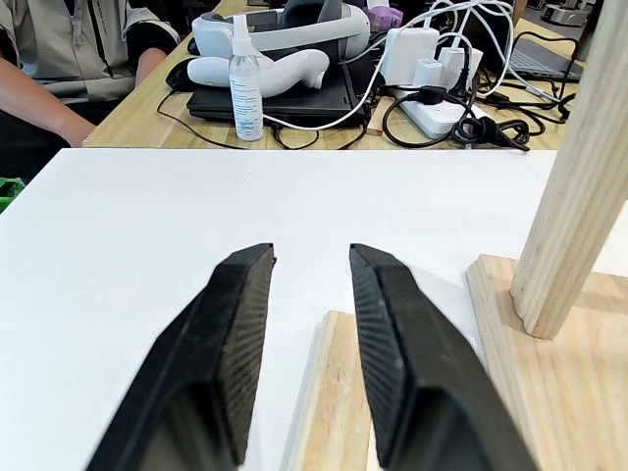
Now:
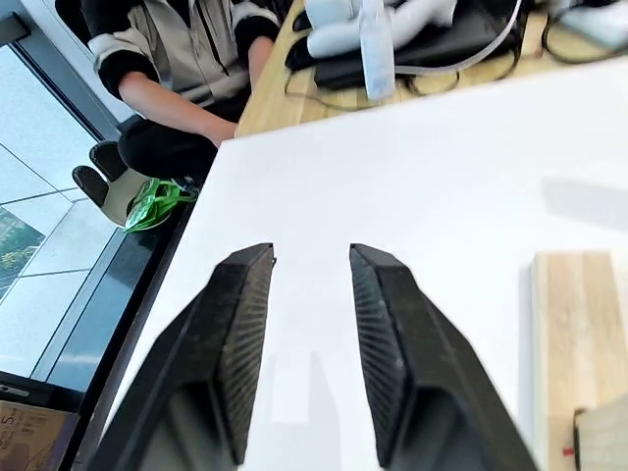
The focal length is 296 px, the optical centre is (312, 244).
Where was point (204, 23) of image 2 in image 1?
[92, 14]
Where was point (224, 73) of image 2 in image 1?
[107, 72]
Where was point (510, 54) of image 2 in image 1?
[360, 127]
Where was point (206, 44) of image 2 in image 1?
[90, 37]
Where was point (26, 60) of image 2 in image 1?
out of view
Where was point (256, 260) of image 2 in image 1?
on the gripper
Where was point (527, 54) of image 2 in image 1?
[371, 130]
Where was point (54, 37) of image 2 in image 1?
out of view
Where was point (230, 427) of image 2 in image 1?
on the gripper
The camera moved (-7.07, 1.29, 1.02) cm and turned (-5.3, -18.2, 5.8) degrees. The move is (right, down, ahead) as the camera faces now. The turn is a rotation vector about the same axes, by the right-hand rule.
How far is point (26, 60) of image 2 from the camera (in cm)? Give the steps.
Match in image 1: out of view, so can't triangulate
Depth by eye ≈ 113.2 cm
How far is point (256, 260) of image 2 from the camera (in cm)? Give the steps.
Match in image 1: it moves with the camera, so can't triangulate
Depth by eye ≈ 7.8 cm
